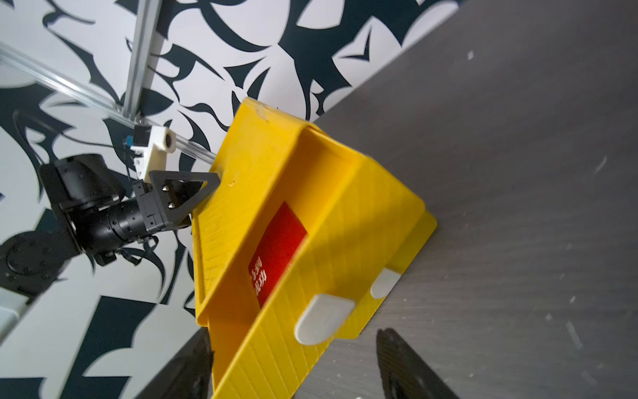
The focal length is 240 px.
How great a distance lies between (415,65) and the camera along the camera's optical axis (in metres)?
0.426

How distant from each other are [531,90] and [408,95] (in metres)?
0.166

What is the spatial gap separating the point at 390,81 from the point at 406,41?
0.097 m

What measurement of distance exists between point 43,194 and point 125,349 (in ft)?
1.359

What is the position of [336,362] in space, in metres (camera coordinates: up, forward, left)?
(-0.218, 0.339, -0.024)

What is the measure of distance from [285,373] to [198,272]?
13.2cm

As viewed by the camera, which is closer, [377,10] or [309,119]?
[377,10]

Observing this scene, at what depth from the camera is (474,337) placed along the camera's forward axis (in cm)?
24.0

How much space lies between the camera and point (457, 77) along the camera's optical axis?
0.356m

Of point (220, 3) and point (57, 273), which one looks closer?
point (57, 273)

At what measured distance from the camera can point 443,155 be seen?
0.330 metres

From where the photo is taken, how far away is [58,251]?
0.862 feet

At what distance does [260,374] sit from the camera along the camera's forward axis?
0.160 m

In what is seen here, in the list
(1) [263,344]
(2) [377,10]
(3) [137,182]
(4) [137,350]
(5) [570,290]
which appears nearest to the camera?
(1) [263,344]

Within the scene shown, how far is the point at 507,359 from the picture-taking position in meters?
0.219

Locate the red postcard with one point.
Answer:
(277, 246)

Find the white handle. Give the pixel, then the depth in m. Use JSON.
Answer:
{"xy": [321, 316], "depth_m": 0.146}

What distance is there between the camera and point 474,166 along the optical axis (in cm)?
29.6

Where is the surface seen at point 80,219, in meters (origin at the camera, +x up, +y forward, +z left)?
(-0.024, 0.291, 0.319)
